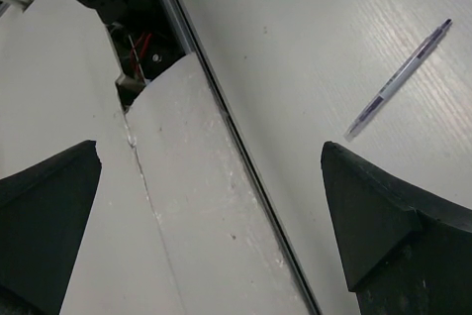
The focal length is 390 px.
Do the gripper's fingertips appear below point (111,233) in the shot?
No
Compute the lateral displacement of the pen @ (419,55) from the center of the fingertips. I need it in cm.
Right 18.7 cm
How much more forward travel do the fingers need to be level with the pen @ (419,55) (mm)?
185 mm
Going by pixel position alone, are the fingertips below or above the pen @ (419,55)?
Below
